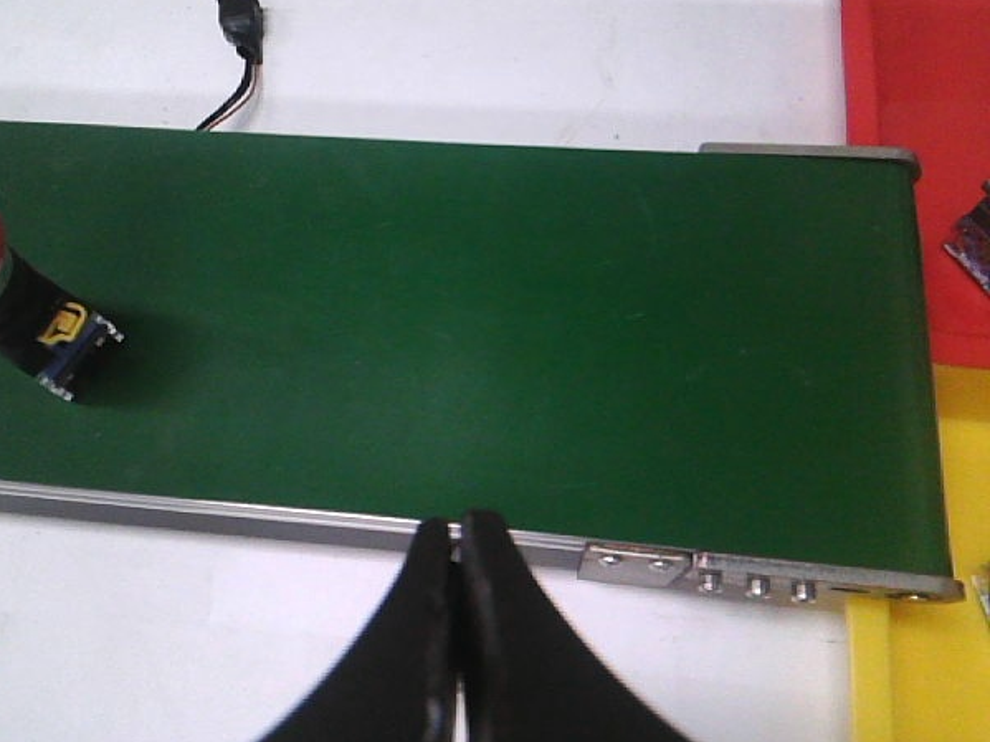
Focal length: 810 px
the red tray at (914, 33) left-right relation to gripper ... right
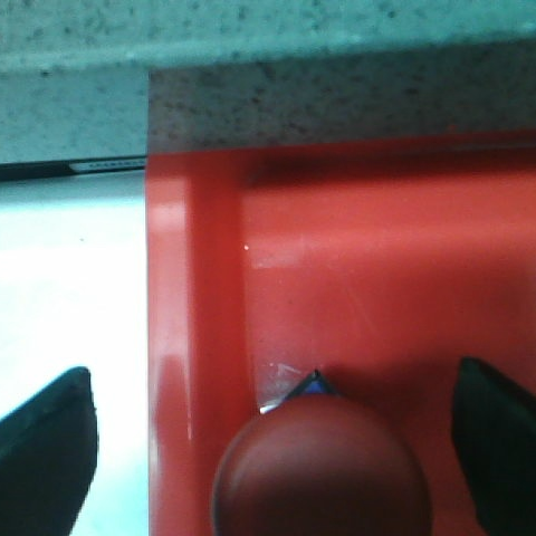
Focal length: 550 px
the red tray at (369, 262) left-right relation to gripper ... right
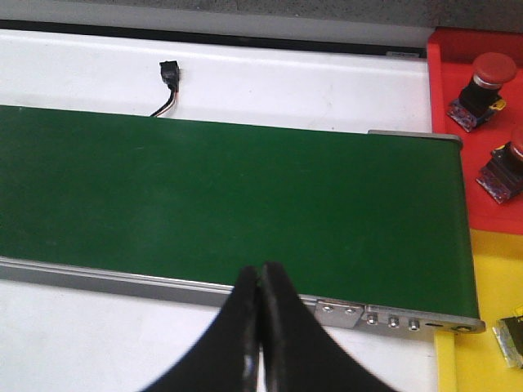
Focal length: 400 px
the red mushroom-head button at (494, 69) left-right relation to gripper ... right
